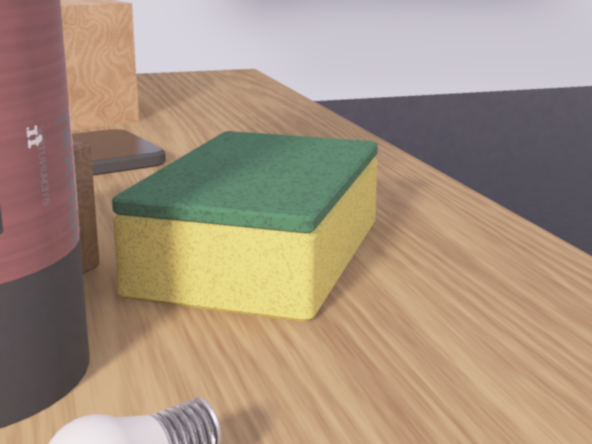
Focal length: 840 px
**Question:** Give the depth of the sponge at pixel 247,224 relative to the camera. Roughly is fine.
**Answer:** 28cm.

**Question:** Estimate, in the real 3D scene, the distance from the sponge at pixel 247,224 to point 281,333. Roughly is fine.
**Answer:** 4cm.

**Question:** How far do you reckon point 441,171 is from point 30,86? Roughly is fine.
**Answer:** 352cm.

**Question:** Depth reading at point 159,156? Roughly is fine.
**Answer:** 47cm.

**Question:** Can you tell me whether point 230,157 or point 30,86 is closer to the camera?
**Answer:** Point 30,86.

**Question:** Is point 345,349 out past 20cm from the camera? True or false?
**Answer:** True.

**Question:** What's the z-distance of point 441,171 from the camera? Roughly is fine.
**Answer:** 365cm.

